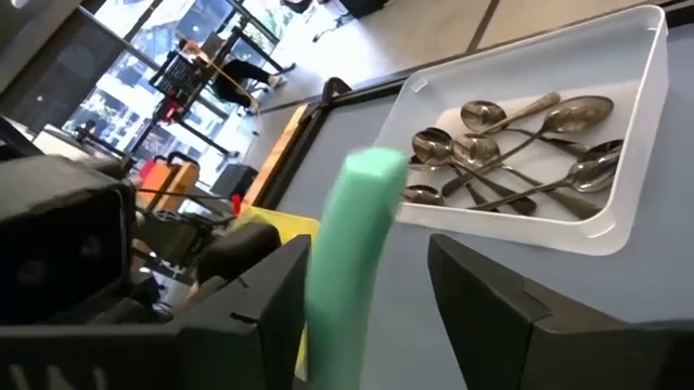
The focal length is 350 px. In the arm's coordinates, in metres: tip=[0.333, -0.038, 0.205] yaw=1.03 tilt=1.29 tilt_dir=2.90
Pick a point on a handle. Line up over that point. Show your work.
Handle: pixel (352, 238)
Spot straight below the gripper: below the image
Gap right in the image ≈ 0.010 m
Gap up in the image ≈ -0.010 m (measured in the arm's xy plane; from this camera angle, the point appears above the landing spot)
Image right, in the arm's axes = (cos(yaw), sin(yaw)) = (cos(1.03), sin(1.03)) = (0.515, 0.857)
Image up, in the arm's axes = (-sin(yaw), cos(yaw)) = (-0.857, 0.515)
Move = gap right · image right + gap up · image up = 0.010 · (0.515, 0.857) + (-0.010) · (-0.857, 0.515) = (0.014, 0.003) m
Goal = tip + move = (0.333, -0.038) + (0.014, 0.003) = (0.347, -0.035) m
Length of the move = √(0.014² + 0.003²) = 0.014 m
Already lined up (within 0.02 m)? 0.014 < 0.02, so yes
